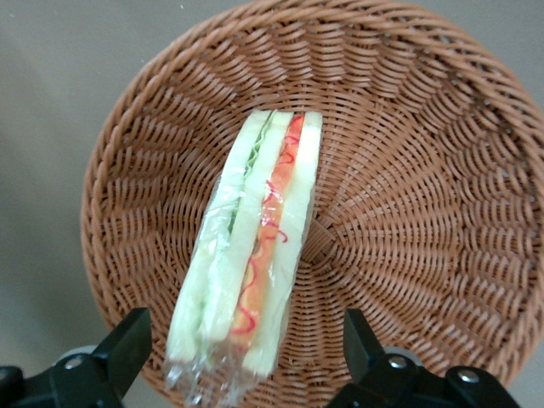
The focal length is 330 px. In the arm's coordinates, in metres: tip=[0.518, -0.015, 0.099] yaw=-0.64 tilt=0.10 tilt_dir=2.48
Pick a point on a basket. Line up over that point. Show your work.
Basket: pixel (423, 241)
Spot straight below the gripper: (249, 314)
Error right in the image ≈ 0.110 m
Error up in the image ≈ 0.016 m
Image right, in the arm's axes = (cos(yaw), sin(yaw)) = (cos(-0.64), sin(-0.64)) = (0.802, -0.597)
Image up, in the arm's axes = (-sin(yaw), cos(yaw)) = (0.597, 0.802)
Move = error right × image right + error up × image up = 0.110 × (0.802, -0.597) + 0.016 × (0.597, 0.802) = (0.098, -0.053) m
Target = tip + move = (0.518, -0.015) + (0.098, -0.053) = (0.616, -0.068) m
Distance to move = √(0.098² + (-0.053)²) = 0.111 m
Lined up before moving (within 0.02 m)? 0.111 ≥ 0.02, so no
